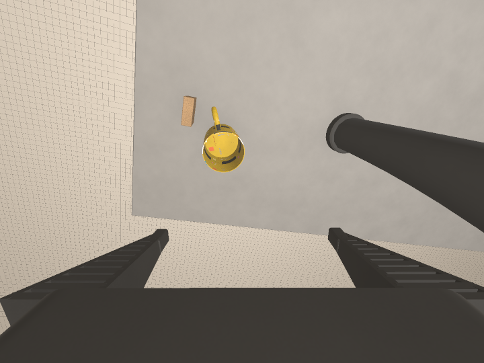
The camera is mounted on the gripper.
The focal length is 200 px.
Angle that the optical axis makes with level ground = 65 degrees
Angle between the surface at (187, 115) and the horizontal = 0 degrees
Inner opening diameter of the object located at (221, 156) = 3 in
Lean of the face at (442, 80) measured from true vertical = 90 degrees
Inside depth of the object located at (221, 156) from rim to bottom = 4 in
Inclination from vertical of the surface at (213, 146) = 90 degrees
